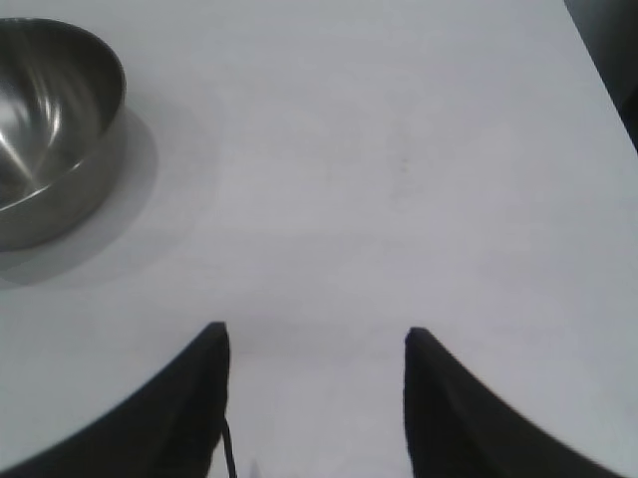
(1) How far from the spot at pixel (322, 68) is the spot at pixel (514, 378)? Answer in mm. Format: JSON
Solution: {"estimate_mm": 325}
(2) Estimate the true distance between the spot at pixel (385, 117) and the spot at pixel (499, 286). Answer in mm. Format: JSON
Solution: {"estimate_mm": 182}
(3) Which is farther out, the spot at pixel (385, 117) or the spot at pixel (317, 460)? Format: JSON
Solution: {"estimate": "spot at pixel (385, 117)"}
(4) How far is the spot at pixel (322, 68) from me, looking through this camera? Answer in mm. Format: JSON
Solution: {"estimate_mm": 491}
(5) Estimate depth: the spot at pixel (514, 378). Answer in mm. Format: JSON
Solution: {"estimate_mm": 314}
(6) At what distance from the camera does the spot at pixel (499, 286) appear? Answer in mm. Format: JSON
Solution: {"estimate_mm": 349}
